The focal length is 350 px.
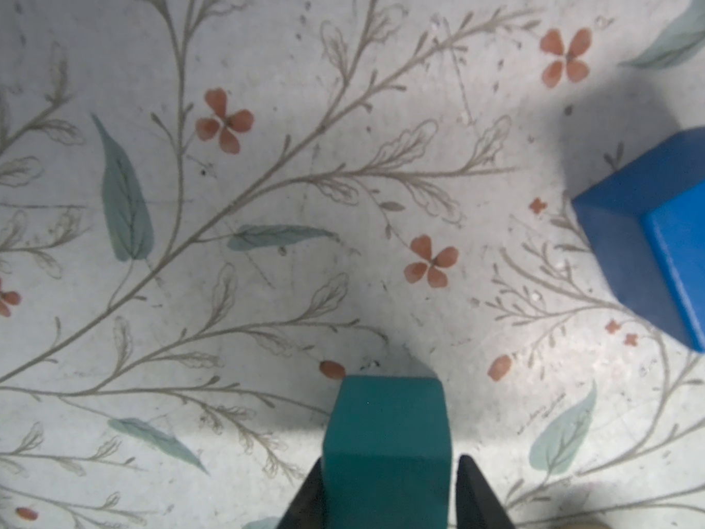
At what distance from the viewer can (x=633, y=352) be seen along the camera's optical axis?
8.9cm

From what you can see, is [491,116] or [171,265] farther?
[171,265]

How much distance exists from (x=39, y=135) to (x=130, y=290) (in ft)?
0.14

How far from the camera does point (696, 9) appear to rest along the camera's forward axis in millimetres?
70

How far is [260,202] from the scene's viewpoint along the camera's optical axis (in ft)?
0.32

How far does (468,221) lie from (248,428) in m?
0.09

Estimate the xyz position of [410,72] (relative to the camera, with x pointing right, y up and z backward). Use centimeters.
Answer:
(1.4, 4.3, -8.3)

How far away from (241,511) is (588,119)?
155 mm

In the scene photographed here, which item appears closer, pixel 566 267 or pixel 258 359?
pixel 566 267

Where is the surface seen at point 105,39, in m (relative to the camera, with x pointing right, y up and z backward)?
(-0.059, 0.051, -0.094)

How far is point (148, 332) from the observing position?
0.368ft

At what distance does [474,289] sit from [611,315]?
3.8cm

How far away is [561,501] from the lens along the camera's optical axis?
10.4cm

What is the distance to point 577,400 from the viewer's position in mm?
95

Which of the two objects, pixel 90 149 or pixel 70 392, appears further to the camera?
pixel 70 392

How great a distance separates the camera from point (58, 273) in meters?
0.11

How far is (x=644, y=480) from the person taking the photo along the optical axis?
3.84 inches
